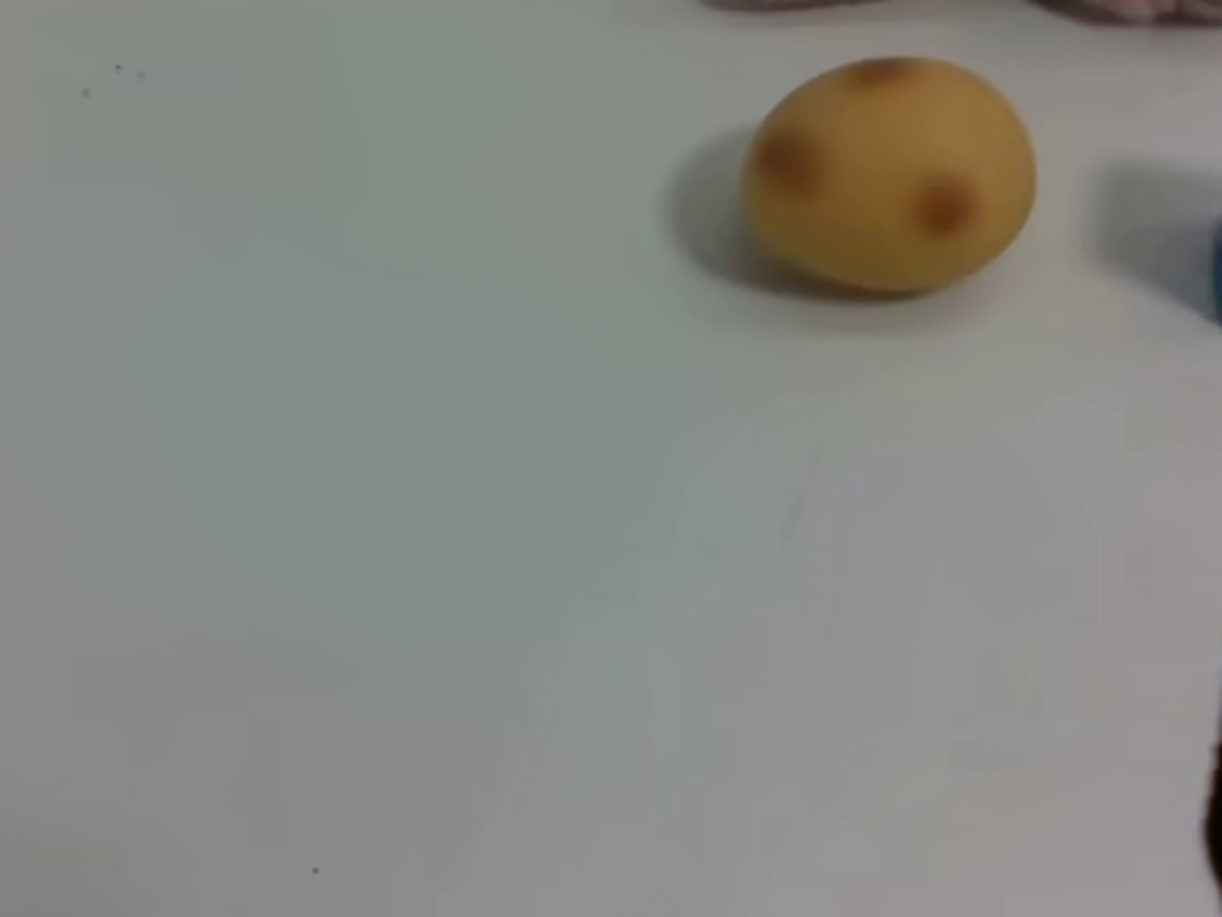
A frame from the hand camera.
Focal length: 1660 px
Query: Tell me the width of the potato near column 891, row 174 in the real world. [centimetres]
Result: 7.4
